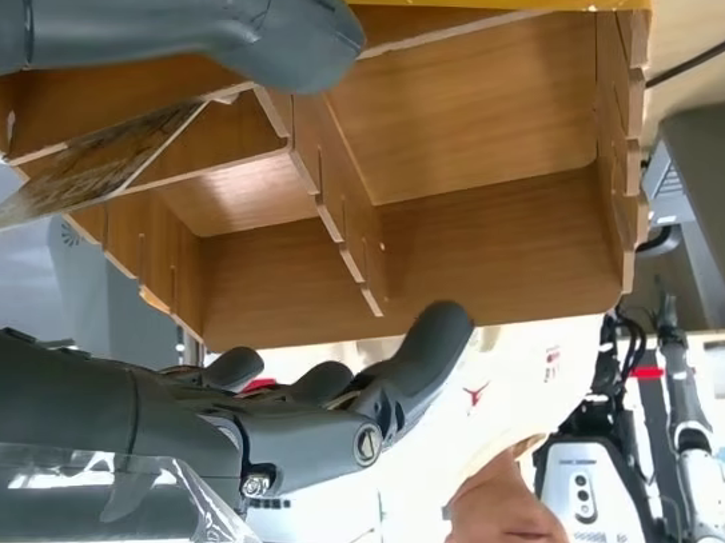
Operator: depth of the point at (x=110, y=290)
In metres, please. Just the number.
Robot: 1.150
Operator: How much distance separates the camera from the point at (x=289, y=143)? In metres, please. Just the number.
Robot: 0.176
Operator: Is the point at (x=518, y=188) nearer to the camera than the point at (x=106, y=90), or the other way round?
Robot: point at (x=106, y=90)
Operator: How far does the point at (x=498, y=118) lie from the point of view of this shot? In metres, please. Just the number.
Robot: 0.227
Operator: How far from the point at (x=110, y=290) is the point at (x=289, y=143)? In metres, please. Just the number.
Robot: 1.098
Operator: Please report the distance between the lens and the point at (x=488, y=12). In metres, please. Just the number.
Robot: 0.142
